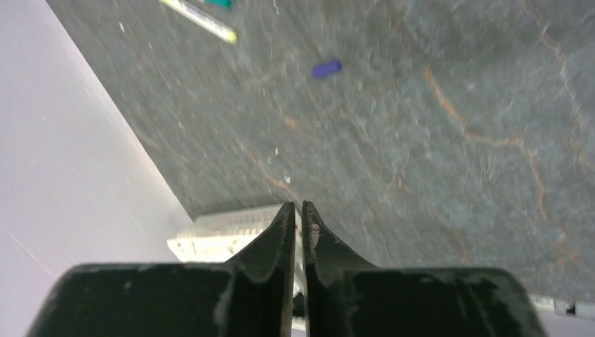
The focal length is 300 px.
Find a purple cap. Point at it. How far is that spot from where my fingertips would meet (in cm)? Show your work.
Where the fingertips would meet: at (298, 207), depth ≈ 14.9 cm
Purple cap: at (325, 69), depth ≈ 31.2 cm
Forward = object depth - fingertip depth = 31.2 - 14.9 = 16.3 cm
Right of the fingertips ≈ 2.6 cm
Down from the fingertips ≈ -12.1 cm
Total distance = √(forward² + right² + down²) = √(16.3² + 2.6² + (-12.1)²) = 20.5 cm
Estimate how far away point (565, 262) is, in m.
0.308
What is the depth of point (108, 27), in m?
0.447
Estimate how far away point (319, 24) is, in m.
0.294
